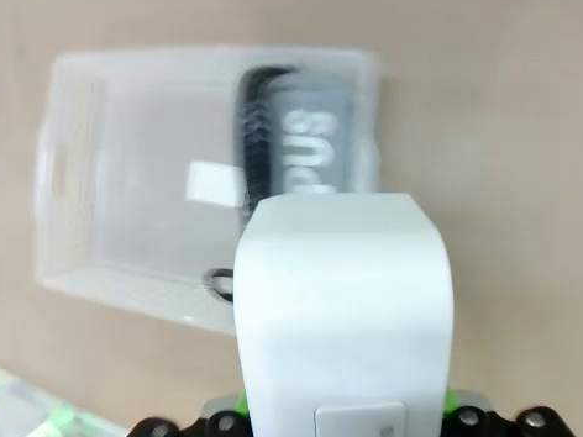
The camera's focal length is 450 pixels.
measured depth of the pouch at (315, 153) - 343mm.
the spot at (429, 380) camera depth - 101mm.
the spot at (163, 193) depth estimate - 413mm.
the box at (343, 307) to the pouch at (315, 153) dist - 255mm.
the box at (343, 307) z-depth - 98mm.
